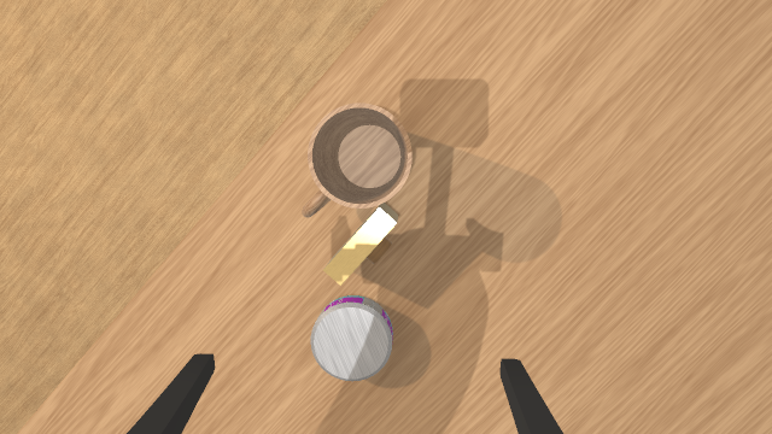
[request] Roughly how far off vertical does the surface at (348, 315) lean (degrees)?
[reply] 90
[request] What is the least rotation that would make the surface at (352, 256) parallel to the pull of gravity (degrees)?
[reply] 90
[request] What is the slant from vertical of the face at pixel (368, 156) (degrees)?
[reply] 90
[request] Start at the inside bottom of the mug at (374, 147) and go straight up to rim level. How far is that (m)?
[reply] 0.110
